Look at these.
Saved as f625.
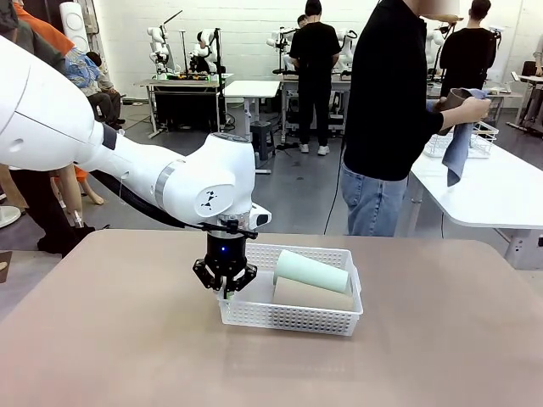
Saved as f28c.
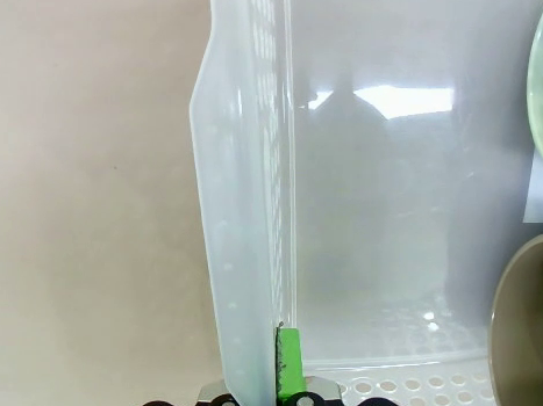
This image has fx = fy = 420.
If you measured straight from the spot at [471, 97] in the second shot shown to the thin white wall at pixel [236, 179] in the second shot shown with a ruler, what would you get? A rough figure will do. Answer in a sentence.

It comes to 129 millimetres.

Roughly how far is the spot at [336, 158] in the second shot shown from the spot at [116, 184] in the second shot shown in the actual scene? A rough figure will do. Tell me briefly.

~96 millimetres

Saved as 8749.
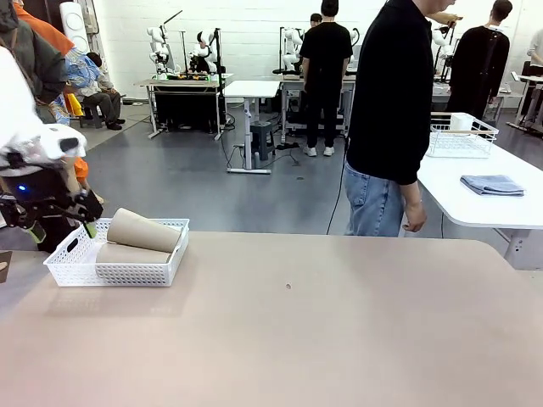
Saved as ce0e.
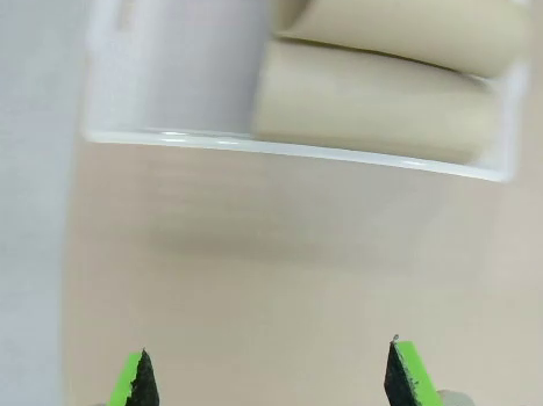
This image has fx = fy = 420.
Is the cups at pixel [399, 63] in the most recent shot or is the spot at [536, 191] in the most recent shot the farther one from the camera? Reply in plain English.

The spot at [536, 191] in the most recent shot, by depth.

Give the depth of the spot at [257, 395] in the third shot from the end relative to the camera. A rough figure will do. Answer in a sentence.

It's 95 millimetres away.

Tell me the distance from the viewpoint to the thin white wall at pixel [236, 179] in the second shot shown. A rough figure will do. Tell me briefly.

85 millimetres or so.

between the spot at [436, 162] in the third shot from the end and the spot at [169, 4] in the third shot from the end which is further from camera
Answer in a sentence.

The spot at [436, 162] in the third shot from the end sits farther back.

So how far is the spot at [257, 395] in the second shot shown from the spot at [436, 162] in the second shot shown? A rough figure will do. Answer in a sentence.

My estimate is 129 millimetres.

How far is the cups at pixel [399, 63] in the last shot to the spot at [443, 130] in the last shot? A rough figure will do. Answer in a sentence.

I get 52 millimetres.

